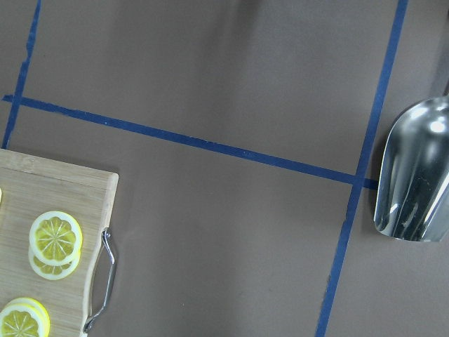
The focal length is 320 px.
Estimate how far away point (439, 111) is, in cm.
31.4
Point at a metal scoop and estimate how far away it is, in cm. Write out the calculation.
Pixel: (414, 171)
Endpoints: (411, 105), (411, 240)
Apparent size = 240 − 105 = 135 px
Real size ≈ 13.6 cm
Distance from the camera = focal length × real size ÷ apparent size = 320 × 13.6 ÷ 135 = 32.2 cm
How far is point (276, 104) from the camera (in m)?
0.36
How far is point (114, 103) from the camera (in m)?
0.37
